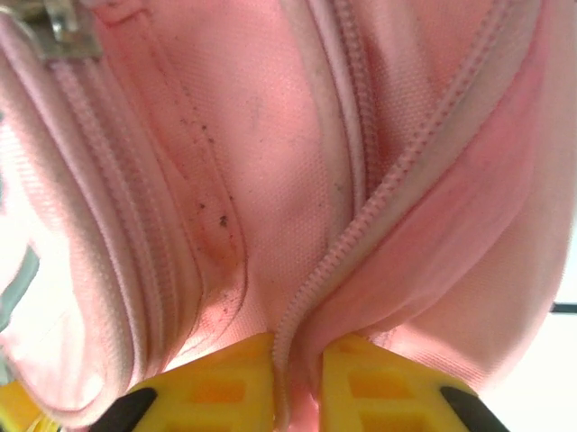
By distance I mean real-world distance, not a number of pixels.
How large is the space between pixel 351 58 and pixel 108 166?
0.057 meters

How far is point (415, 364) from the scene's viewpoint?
7.1cm

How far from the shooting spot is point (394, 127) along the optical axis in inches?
3.24

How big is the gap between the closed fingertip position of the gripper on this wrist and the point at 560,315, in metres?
0.098

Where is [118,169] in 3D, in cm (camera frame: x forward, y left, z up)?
(7.4, 3.5, 1.1)

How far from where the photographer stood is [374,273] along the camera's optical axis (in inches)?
3.28

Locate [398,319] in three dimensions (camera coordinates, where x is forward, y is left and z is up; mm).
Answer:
(91, -28, -25)

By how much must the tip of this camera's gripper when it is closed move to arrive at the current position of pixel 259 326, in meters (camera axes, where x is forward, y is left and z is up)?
(0.010, 0.010, 0.003)

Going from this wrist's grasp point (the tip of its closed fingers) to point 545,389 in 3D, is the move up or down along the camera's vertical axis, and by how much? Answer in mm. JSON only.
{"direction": "down", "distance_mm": 28}

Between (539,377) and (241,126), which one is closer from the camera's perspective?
(241,126)

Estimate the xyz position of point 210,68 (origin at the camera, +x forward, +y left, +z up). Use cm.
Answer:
(8.8, 1.9, 3.7)

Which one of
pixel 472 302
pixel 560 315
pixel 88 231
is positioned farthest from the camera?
pixel 560 315

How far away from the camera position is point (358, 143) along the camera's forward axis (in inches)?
3.29

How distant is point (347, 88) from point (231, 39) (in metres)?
0.031

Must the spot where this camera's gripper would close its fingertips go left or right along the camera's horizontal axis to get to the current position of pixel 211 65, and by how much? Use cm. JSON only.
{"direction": "left", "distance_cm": 2.1}

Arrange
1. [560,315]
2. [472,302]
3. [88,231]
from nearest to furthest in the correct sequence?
[88,231], [472,302], [560,315]

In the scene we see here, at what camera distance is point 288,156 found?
0.087m

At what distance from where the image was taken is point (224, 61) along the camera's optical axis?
8.7 centimetres

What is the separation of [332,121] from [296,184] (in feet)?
0.057

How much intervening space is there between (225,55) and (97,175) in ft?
0.136

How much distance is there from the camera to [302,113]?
3.33 inches

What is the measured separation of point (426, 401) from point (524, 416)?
11.1 cm

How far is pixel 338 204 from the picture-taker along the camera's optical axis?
8.7cm

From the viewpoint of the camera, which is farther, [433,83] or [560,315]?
[560,315]

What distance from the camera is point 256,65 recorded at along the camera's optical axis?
86 millimetres

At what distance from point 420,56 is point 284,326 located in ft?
0.219

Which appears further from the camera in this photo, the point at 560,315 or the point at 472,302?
the point at 560,315
